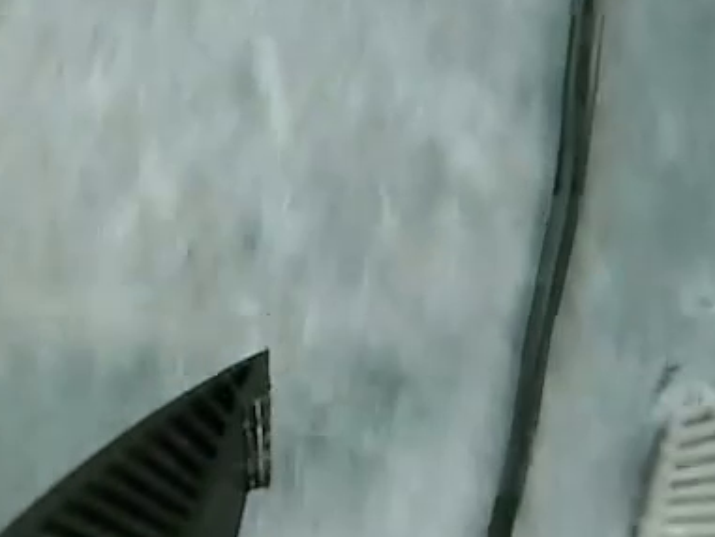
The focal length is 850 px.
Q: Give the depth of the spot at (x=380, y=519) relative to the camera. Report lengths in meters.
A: 0.182 metres
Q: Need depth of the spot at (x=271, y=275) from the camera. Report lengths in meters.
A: 0.170 metres
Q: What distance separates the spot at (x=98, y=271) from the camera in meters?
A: 0.173 metres
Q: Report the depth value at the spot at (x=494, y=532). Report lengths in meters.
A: 0.179 metres
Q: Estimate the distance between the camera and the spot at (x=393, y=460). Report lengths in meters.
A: 0.178 metres
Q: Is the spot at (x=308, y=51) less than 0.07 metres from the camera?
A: nope
